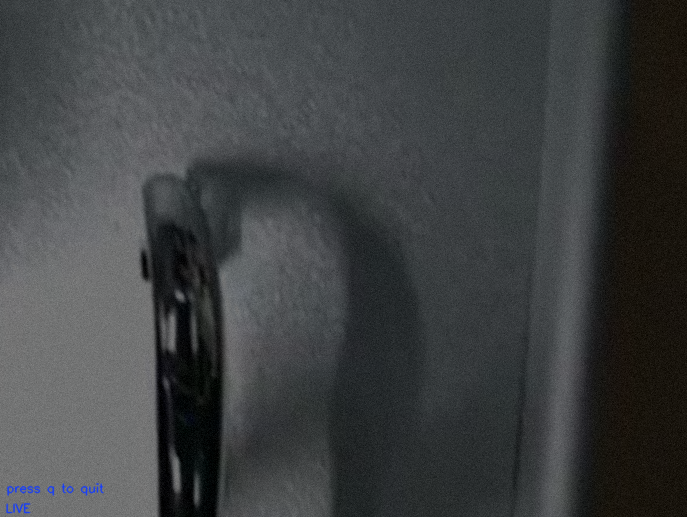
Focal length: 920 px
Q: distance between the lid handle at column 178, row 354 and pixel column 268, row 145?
1.9 in

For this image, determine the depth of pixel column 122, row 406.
7.0 in

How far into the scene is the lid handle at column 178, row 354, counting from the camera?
5.5 in

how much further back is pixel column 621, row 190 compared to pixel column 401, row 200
5.8 in

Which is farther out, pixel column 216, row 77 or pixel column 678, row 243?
pixel column 678, row 243

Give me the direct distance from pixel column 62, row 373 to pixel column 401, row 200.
2.9 in

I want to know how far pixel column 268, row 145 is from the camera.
6.7 in

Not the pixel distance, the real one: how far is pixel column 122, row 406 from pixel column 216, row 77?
2.6 in

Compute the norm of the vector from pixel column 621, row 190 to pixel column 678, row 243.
1.0 in

